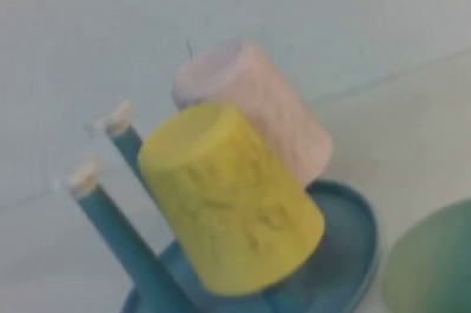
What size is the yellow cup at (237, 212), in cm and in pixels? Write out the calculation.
Physical span ≈ 10.0 cm
Endpoints: (176, 116), (281, 279)
Span in the image = sqrt((281 - 176)^2 + (279 - 116)^2) = 194 px
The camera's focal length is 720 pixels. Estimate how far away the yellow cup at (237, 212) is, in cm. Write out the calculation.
Depth = focal length * physical span / span in the image = 720 * 10.0 / 194 = 37.1 cm
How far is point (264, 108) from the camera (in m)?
0.413
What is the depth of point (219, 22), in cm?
62.3
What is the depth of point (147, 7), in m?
0.625
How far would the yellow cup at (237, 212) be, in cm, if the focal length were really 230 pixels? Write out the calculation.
Depth = focal length * physical span / span in the image = 230 * 10.0 / 194 = 11.9 cm
